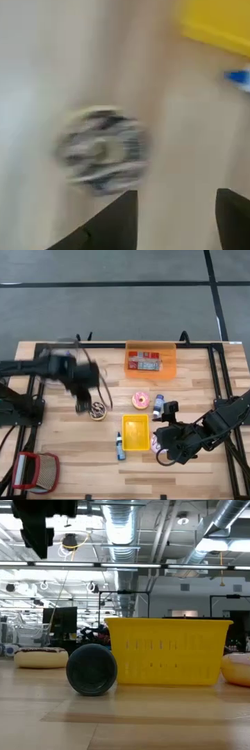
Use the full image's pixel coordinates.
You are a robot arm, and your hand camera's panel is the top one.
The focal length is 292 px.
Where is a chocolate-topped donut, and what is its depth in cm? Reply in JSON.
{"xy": [102, 150], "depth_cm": 26.4}
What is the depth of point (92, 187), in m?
0.265
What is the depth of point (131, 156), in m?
0.272
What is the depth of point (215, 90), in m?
0.315
